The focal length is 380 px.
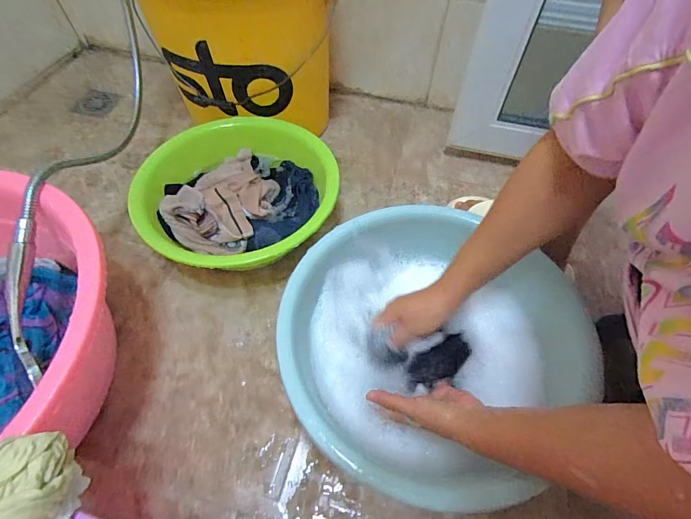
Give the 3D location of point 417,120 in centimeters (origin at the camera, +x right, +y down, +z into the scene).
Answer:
(16.8, -32.6, 88.8)

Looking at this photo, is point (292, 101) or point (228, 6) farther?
point (292, 101)

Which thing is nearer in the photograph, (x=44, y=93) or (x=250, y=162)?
(x=250, y=162)

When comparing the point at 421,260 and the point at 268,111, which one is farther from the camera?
the point at 268,111

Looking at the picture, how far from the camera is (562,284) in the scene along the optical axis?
0.557 m

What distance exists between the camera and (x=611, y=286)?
0.657 metres

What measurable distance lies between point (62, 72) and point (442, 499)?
1155 mm

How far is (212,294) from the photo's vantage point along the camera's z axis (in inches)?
24.45

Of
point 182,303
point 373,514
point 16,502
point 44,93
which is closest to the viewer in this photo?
point 16,502

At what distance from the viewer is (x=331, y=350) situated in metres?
0.510

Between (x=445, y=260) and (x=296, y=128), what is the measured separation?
0.371 meters

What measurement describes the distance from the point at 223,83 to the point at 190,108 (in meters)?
0.178

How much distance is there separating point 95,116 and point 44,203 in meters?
0.511

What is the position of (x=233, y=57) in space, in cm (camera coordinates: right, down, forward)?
(-18.6, -33.4, 62.8)

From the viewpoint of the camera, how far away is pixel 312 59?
2.172 feet

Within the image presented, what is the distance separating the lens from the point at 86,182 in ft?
2.412

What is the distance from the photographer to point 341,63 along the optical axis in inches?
33.52

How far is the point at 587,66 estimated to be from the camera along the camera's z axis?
30.9cm

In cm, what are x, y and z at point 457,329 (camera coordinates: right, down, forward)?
(15.6, 9.8, 52.9)

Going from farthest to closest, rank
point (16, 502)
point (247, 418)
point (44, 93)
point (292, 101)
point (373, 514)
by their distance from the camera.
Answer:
point (44, 93)
point (292, 101)
point (247, 418)
point (373, 514)
point (16, 502)

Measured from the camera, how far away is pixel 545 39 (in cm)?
59.4

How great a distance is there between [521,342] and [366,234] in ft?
0.869

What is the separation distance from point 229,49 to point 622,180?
1.921ft
